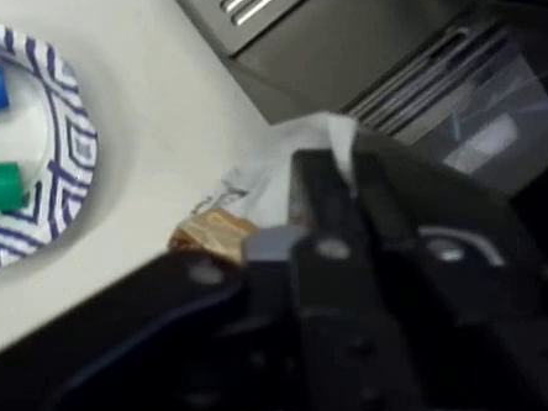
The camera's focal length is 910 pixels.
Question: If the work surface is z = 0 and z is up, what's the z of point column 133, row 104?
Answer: Roughly 0.0 in.

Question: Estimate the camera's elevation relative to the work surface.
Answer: Roughly 21.7 in.

